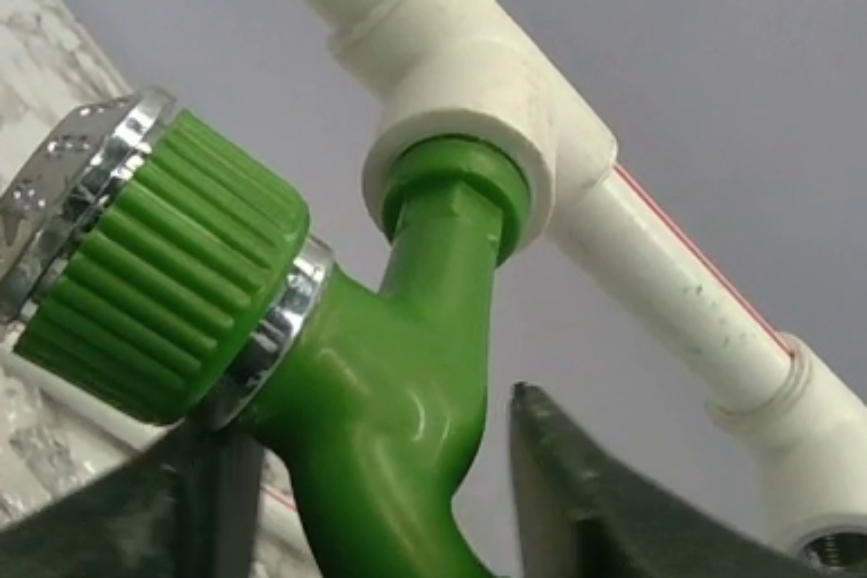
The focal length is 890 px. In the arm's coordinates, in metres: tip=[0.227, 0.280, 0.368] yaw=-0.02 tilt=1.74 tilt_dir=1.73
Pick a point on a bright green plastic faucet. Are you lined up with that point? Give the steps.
Bright green plastic faucet: at (156, 269)
Spot straight below the gripper: (383, 409)
Gap right in the image ≈ -0.048 m
Gap up in the image ≈ -0.022 m, ignoring height (the point only appears above the landing spot because of the viewpoint)
Image right, in the arm's axes = (cos(yaw), sin(yaw)) = (cos(-0.02), sin(-0.02)) = (1.000, -0.020)
Image up, in the arm's axes = (-sin(yaw), cos(yaw)) = (0.020, 1.000)
Move = gap right × image right + gap up × image up = -0.048 × (1.000, -0.020) + (-0.022) × (0.020, 1.000) = (-0.048, -0.021) m
Target = tip + move = (0.227, 0.280) + (-0.048, -0.021) = (0.179, 0.259) m
Length of the move = √((-0.048)² + (-0.021)²) = 0.052 m
Lined up (within 0.02 m)? 0.052 ≥ 0.02, so no
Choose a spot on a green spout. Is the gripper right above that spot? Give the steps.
Green spout: at (373, 409)
Spot straight below the gripper: (383, 409)
Gap right in the image ≈ -0.014 m
Gap up in the image ≈ -0.021 m
Image right, in the arm's axes = (cos(yaw), sin(yaw)) = (cos(-0.02), sin(-0.02)) = (1.000, -0.020)
Image up, in the arm's axes = (-sin(yaw), cos(yaw)) = (0.020, 1.000)
Move = gap right × image right + gap up × image up = -0.014 × (1.000, -0.020) + (-0.021) × (0.020, 1.000) = (-0.014, -0.021) m
Target = tip + move = (0.227, 0.280) + (-0.014, -0.021) = (0.213, 0.259) m
Length of the move = √((-0.014)² + (-0.021)²) = 0.025 m
Lined up (within 0.02 m)? 0.025 ≥ 0.02, so no
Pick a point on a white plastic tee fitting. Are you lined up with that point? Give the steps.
White plastic tee fitting: at (841, 479)
Spot straight below the gripper: (383, 409)
Gap right in the image ≈ 0.135 m
Gap up in the image ≈ 0.051 m, ignoring height (the point only appears below the landing spot because of the viewpoint)
Image right, in the arm's axes = (cos(yaw), sin(yaw)) = (cos(-0.02), sin(-0.02)) = (1.000, -0.020)
Image up, in the arm's axes = (-sin(yaw), cos(yaw)) = (0.020, 1.000)
Move = gap right × image right + gap up × image up = 0.135 × (1.000, -0.020) + 0.051 × (0.020, 1.000) = (0.136, 0.048) m
Target = tip + move = (0.227, 0.280) + (0.136, 0.048) = (0.363, 0.328) m
Length of the move = √(0.136² + 0.048²) = 0.144 m
Lined up (within 0.02 m)? 0.144 ≥ 0.02, so no
